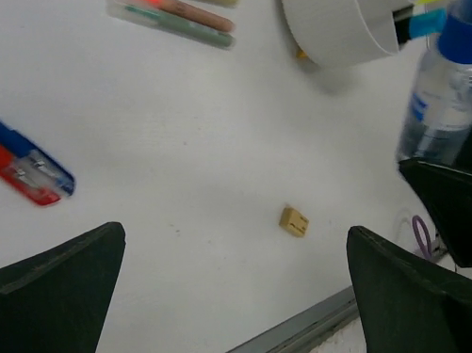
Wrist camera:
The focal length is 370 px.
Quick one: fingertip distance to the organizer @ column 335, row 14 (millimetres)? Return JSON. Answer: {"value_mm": 280}
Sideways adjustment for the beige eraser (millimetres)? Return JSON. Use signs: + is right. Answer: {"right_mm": 56}
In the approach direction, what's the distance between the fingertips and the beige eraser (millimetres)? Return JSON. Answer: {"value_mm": 143}
